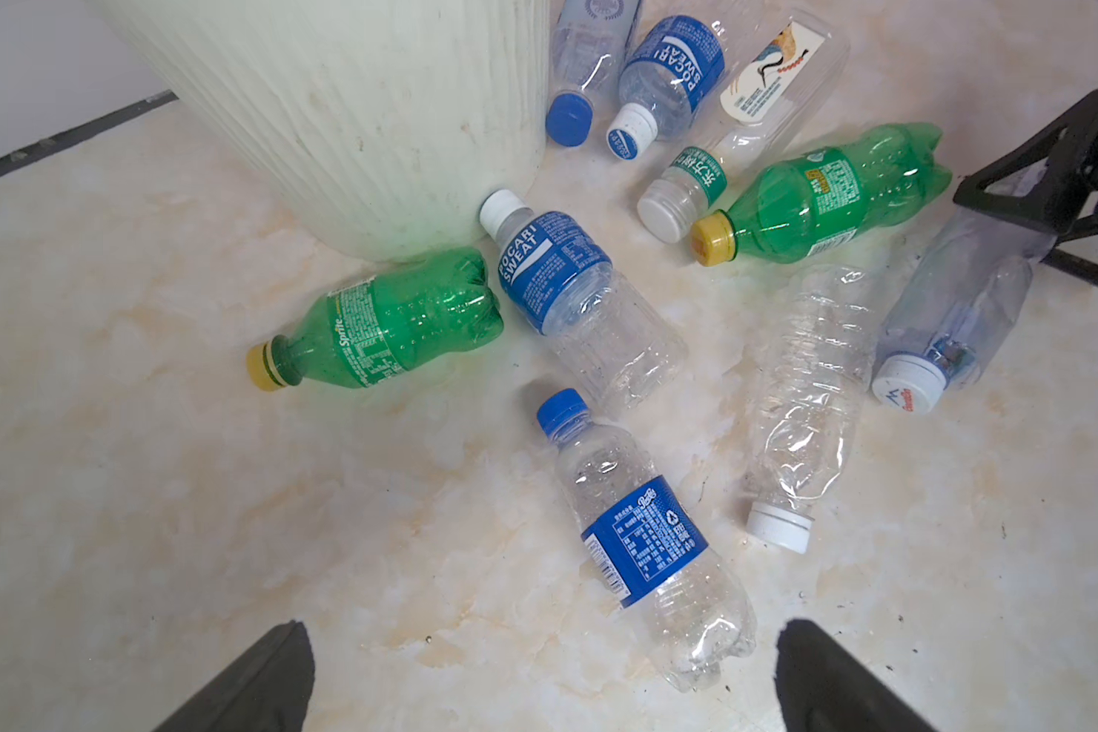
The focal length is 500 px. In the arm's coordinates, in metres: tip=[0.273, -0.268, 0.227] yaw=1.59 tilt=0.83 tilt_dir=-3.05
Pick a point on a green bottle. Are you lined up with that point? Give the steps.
Green bottle: at (849, 189)
Where the gripper would land if lowered vertically: (561, 598)
Gap right in the picture ≈ 0.181 m
Gap up in the picture ≈ 0.217 m
Picture right, in the arm's axes = (cos(yaw), sin(yaw)) = (cos(1.59), sin(1.59)) = (-0.019, 1.000)
Picture up, in the arm's axes = (-sin(yaw), cos(yaw)) = (-1.000, -0.019)
Move = gap right × picture right + gap up × picture up = 0.181 × (-0.019, 1.000) + 0.217 × (-1.000, -0.019) = (-0.220, 0.177) m
New position = tip + move = (0.273, -0.268) + (-0.220, 0.177) = (0.053, -0.091) m
Length of the move = √((-0.220)² + 0.177²) = 0.282 m
Lined up (within 0.02 m)? 0.282 ≥ 0.02, so no
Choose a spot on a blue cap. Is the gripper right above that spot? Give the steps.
Blue cap: at (571, 111)
Where the gripper would land if lowered vertically: (561, 598)
Gap right in the picture ≈ 0.016 m
Gap up in the picture ≈ 0.304 m
Picture right, in the arm's axes = (cos(yaw), sin(yaw)) = (cos(1.59), sin(1.59)) = (-0.019, 1.000)
Picture up, in the arm's axes = (-sin(yaw), cos(yaw)) = (-1.000, -0.019)
Move = gap right × picture right + gap up × picture up = 0.016 × (-0.019, 1.000) + 0.304 × (-1.000, -0.019) = (-0.304, 0.010) m
New position = tip + move = (0.273, -0.268) + (-0.304, 0.010) = (-0.031, -0.258) m
Length of the move = √((-0.304)² + 0.010²) = 0.304 m
Lined up (within 0.02 m)? 0.304 ≥ 0.02, so no
